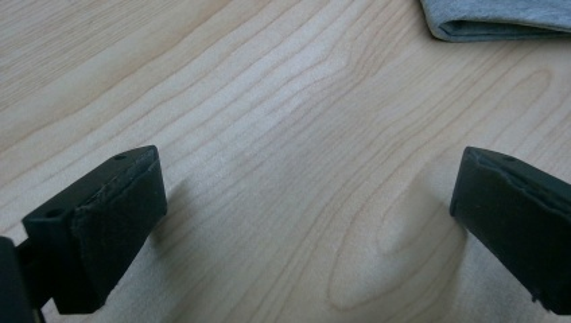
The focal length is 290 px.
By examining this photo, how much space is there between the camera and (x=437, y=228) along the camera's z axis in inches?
3.71

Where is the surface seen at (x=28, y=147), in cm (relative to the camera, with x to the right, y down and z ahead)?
(-9.2, -0.5, 10.4)

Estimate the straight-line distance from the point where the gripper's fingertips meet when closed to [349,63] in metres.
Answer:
0.046

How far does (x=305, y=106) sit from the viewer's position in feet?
0.366

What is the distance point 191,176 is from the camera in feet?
0.328

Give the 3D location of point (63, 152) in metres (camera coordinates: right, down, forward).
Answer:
(-0.079, -0.003, 0.103)

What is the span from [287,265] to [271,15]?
0.105 metres

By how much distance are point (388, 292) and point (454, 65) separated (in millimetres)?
94

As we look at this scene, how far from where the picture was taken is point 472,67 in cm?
12.0

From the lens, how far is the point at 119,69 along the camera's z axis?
11.7 centimetres

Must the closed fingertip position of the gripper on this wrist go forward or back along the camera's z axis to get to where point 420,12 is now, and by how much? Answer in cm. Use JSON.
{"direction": "forward", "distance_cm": 1.9}

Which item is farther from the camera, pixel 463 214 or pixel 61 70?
pixel 61 70

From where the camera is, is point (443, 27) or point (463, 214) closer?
point (463, 214)

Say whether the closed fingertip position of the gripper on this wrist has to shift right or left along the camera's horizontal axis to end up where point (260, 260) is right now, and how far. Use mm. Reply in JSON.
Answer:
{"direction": "left", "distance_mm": 18}

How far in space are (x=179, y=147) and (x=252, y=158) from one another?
0.087 ft

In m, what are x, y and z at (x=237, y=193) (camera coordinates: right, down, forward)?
(-0.016, 0.010, 0.098)

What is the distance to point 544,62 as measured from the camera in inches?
4.77

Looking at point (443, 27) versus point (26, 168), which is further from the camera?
point (443, 27)

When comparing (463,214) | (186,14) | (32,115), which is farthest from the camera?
(186,14)

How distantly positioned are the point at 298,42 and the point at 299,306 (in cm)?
10.1

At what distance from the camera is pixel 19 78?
0.377 feet

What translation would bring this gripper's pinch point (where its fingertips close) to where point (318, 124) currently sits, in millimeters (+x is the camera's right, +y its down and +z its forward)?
(2, -16, -3)

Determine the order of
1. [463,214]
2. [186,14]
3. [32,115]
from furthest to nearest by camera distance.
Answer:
1. [186,14]
2. [32,115]
3. [463,214]

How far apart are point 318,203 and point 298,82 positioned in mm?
49

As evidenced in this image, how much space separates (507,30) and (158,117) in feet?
0.486

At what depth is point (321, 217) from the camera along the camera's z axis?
9.5 centimetres

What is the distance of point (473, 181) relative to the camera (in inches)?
3.03
